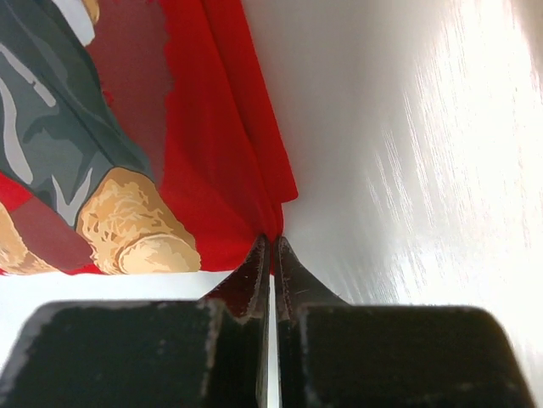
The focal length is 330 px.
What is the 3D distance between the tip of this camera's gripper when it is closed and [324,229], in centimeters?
2.8

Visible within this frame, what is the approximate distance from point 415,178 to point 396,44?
0.051 meters

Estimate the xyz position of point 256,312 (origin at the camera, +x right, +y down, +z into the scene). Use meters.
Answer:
(-0.003, 0.023, 0.068)

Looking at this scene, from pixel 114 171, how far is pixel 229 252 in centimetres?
6.7

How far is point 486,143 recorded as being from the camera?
0.117 metres

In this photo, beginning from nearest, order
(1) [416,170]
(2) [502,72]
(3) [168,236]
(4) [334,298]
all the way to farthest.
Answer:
1. (4) [334,298]
2. (2) [502,72]
3. (1) [416,170]
4. (3) [168,236]

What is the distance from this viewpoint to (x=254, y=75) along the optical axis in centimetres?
12.9

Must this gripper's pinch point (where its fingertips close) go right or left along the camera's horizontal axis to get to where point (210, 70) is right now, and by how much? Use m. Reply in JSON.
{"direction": "left", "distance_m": 0.022}

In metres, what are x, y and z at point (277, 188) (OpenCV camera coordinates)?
(0.003, -0.007, 0.152)

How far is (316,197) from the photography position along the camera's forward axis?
0.149 m

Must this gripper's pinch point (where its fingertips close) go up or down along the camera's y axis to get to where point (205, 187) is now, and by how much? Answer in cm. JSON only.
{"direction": "up", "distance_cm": 2.4}

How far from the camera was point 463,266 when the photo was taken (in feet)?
0.468

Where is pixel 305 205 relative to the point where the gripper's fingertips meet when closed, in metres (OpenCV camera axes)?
(0.017, -0.016, 0.003)

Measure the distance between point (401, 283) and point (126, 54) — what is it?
0.158 meters

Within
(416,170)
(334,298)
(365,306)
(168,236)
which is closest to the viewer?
(365,306)

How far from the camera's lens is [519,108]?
108 millimetres

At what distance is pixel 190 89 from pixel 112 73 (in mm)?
33

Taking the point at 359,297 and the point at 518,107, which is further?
the point at 359,297

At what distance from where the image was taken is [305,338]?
0.032 meters

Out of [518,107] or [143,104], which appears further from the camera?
[143,104]

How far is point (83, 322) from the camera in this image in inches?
1.25

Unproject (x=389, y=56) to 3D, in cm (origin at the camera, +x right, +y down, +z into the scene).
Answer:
(4.1, -5.1, 11.4)

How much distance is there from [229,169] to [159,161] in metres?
0.033

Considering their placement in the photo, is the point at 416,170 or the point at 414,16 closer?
the point at 414,16

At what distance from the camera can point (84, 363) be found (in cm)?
2.9

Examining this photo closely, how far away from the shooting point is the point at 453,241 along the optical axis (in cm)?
13.9
